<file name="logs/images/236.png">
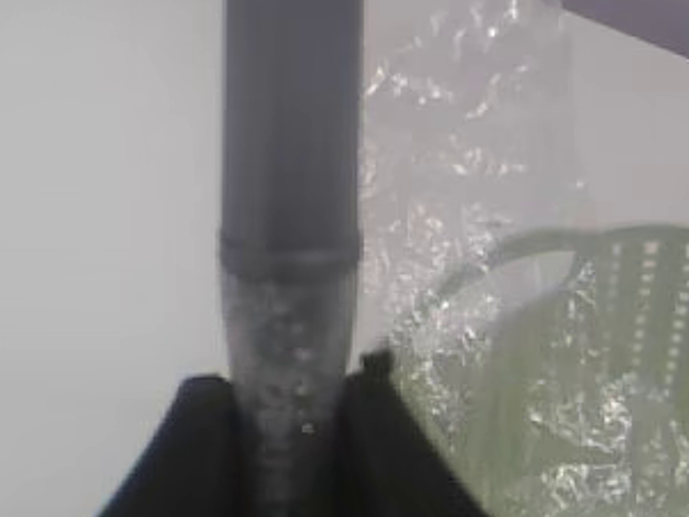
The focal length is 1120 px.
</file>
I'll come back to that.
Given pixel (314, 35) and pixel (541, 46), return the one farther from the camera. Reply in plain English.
Pixel (541, 46), it's more distant.
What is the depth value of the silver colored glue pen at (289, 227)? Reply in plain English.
Roughly 100 mm.
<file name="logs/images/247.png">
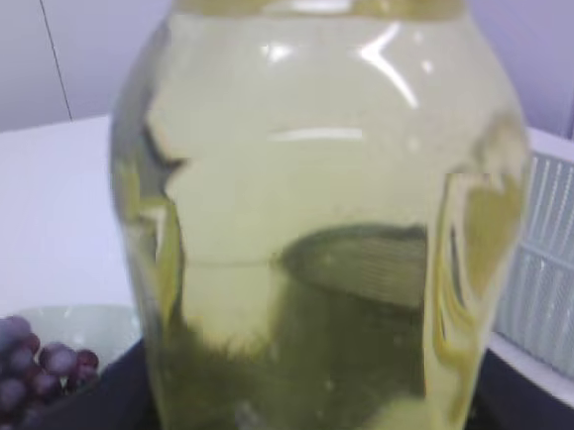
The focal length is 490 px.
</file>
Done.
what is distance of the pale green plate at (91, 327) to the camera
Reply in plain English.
It's roughly 340 mm from the lens.
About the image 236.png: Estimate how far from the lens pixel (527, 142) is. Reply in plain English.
It's about 305 mm away.
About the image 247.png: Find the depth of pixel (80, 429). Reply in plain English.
Its depth is about 69 mm.
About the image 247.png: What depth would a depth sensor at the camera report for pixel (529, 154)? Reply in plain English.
Pixel (529, 154) sits about 457 mm away.
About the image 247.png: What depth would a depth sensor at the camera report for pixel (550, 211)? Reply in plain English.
It's about 453 mm away.
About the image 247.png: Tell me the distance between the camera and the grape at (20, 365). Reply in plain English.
Around 292 mm.
